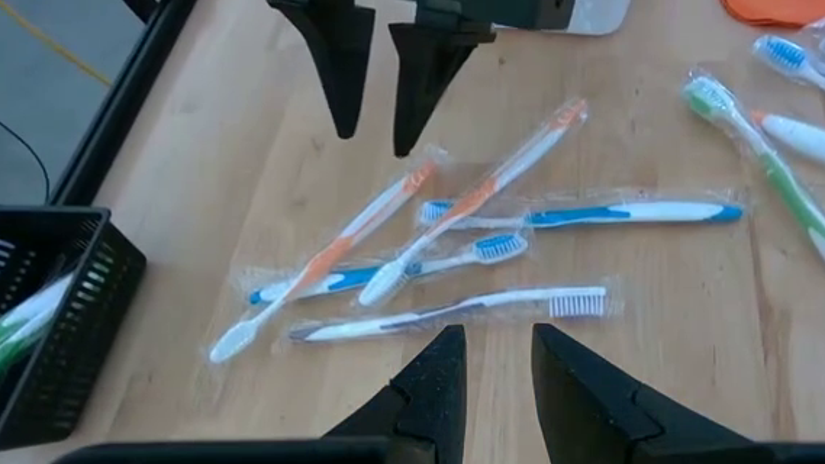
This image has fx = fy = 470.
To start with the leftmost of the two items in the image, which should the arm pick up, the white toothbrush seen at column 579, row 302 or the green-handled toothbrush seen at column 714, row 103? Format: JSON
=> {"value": "the white toothbrush"}
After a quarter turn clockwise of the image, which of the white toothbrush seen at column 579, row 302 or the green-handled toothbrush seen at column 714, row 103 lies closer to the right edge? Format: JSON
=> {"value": "the green-handled toothbrush"}
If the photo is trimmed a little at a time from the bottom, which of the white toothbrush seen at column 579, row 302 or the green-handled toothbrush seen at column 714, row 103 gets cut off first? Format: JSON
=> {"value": "the white toothbrush"}
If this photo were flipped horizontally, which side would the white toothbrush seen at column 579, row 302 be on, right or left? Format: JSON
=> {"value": "left"}
